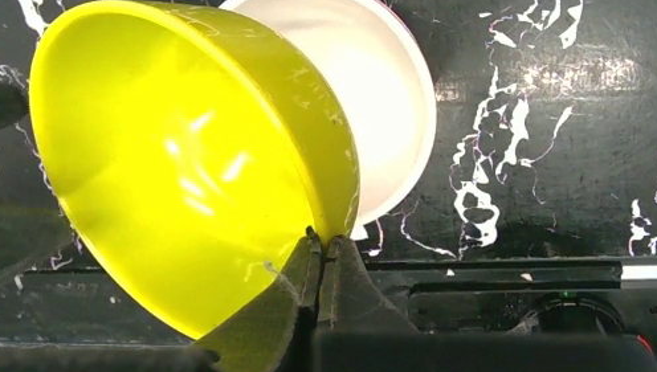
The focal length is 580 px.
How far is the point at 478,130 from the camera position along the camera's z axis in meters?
0.322

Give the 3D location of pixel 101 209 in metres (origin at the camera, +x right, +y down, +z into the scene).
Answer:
(-0.081, 0.008, 0.208)

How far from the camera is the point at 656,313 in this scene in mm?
341

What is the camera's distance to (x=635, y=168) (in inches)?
12.30

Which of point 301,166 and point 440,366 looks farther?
point 301,166

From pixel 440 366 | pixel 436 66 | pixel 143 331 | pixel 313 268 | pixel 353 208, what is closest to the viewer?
pixel 440 366

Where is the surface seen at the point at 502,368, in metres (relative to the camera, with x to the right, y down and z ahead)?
(0.010, 0.010, 0.032)

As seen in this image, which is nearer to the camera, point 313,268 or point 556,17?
point 313,268

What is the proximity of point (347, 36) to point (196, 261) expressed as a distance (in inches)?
5.52

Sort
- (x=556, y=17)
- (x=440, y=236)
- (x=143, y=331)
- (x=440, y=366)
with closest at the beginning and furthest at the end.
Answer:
(x=440, y=366) < (x=556, y=17) < (x=440, y=236) < (x=143, y=331)

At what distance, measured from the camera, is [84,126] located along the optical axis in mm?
196

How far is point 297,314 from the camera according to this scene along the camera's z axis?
0.092 m

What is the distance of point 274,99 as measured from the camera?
13.4cm

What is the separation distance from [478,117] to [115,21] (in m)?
0.212

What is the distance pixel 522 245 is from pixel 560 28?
0.130 metres

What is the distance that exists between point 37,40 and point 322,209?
29.4 centimetres

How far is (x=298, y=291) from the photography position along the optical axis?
103mm

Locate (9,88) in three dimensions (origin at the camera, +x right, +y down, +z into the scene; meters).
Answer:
(-0.125, -0.038, 0.229)

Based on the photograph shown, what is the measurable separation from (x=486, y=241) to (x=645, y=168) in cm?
9.9

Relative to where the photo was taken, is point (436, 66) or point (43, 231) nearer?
point (43, 231)

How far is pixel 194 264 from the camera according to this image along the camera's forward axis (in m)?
0.213

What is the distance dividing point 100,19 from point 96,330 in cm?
34.7

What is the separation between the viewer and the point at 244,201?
21.4cm
